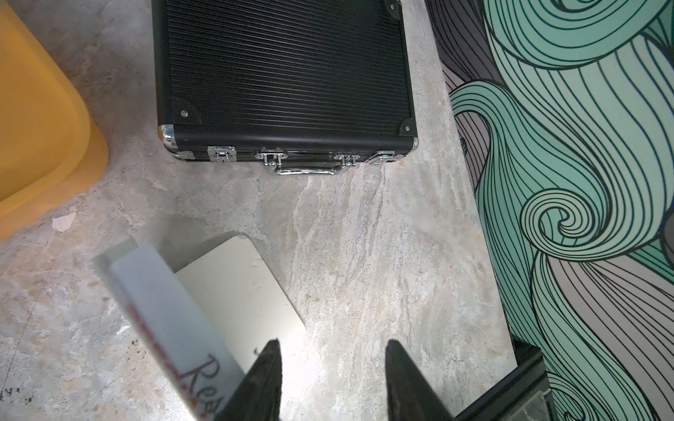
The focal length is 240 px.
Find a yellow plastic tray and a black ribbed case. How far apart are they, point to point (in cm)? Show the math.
Yellow plastic tray: pixel (52, 141), depth ≈ 23.1 cm
Black ribbed case: pixel (282, 75), depth ≈ 25.8 cm
Gap across the image ≈ 23.1 cm
Depth gap = 25.8 - 23.1 = 2.7 cm
Straight-line distance = √(gap across the image² + depth gap²) = √(23.1² + 2.7²) = 23.3 cm
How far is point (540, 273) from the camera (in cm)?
42.6
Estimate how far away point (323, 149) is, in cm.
27.6
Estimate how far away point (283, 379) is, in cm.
28.7
